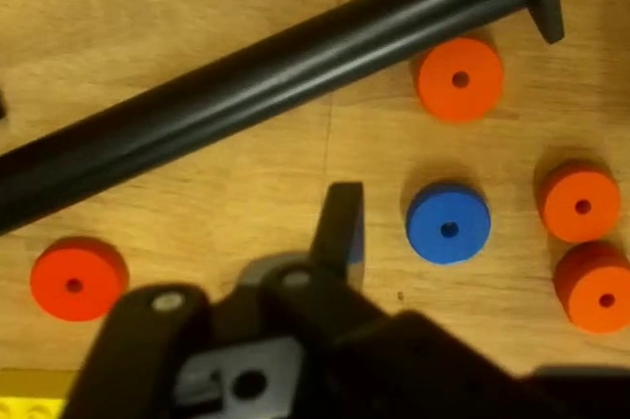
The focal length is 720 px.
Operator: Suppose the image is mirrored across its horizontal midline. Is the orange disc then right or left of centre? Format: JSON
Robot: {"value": "right"}
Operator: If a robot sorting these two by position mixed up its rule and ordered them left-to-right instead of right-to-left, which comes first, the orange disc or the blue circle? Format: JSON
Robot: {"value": "the blue circle"}
